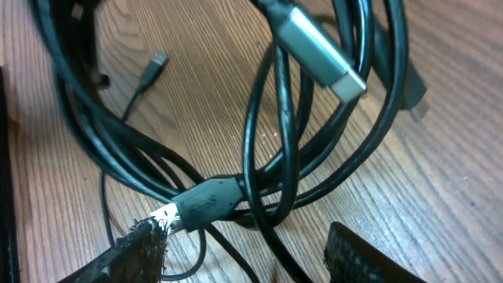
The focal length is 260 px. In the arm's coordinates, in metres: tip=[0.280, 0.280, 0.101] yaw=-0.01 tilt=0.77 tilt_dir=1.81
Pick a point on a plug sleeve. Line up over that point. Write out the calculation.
Plug sleeve: pixel (209, 200)
Spot straight below the gripper: (282, 228)
Gap right in the image ≈ -0.014 m
Gap up in the image ≈ 0.012 m
Image right, in the arm's axes = (cos(yaw), sin(yaw)) = (cos(-0.01), sin(-0.01)) = (1.000, -0.010)
Image up, in the arm's axes = (-sin(yaw), cos(yaw)) = (0.010, 1.000)
Move = gap right × image right + gap up × image up = -0.014 × (1.000, -0.010) + 0.012 × (0.010, 1.000) = (-0.014, 0.012) m
Target = tip + move = (0.280, 0.280) + (-0.014, 0.012) = (0.266, 0.292) m
Length of the move = √((-0.014)² + 0.012²) = 0.018 m
Lined up before moving (within 0.02 m)? 0.018 < 0.02, so yes
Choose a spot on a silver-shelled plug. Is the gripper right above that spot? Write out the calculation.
Silver-shelled plug: pixel (322, 54)
Spot straight below the gripper: (282, 228)
Gap right in the image ≈ 0.029 m
Gap up in the image ≈ 0.045 m
Image right, in the arm's axes = (cos(yaw), sin(yaw)) = (cos(-0.01), sin(-0.01)) = (1.000, -0.010)
Image up, in the arm's axes = (-sin(yaw), cos(yaw)) = (0.010, 1.000)
Move = gap right × image right + gap up × image up = 0.029 × (1.000, -0.010) + 0.045 × (0.010, 1.000) = (0.029, 0.045) m
Target = tip + move = (0.280, 0.280) + (0.029, 0.045) = (0.309, 0.325) m
Length of the move = √(0.029² + 0.045²) = 0.054 m
Lined up (within 0.02 m)? 0.054 ≥ 0.02, so no
